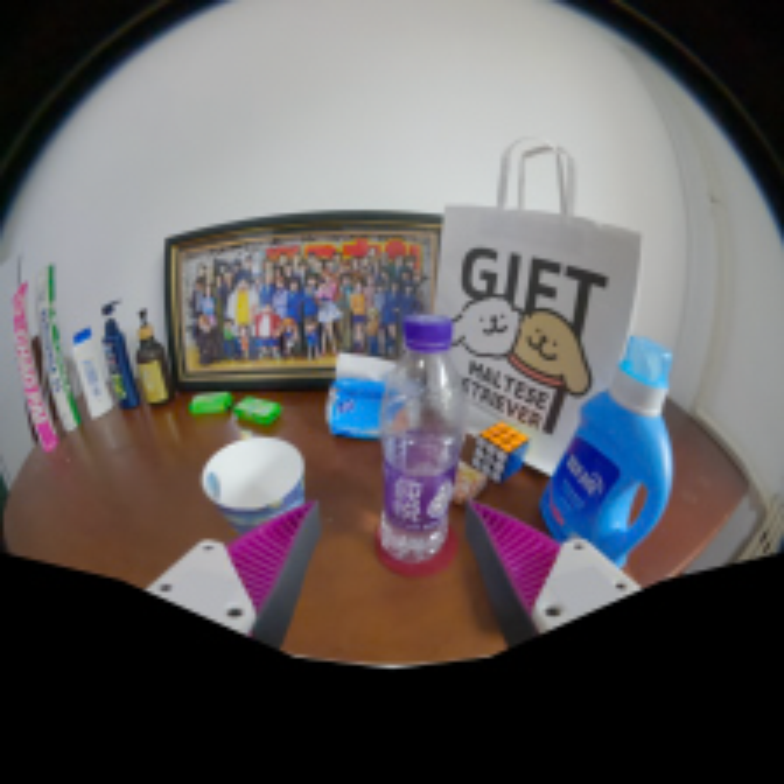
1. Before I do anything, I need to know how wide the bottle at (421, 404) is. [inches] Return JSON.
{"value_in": 2.2}
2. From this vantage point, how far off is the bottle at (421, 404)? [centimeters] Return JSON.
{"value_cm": 19.7}
